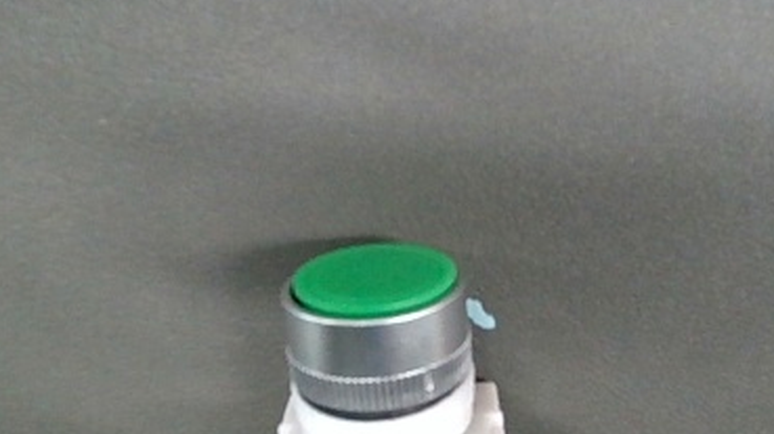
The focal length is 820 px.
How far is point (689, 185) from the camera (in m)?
0.133
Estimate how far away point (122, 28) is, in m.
0.121
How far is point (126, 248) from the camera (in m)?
0.133
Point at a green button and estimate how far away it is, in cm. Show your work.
Pixel: (374, 279)
Edge pixels: (294, 280), (456, 280)
Size in pixels = 456 − 294 = 162 px
Real size ≈ 2.3 cm
Distance = focal length × real size / size in pixels = 820 × 2.3 / 162 = 11.6 cm
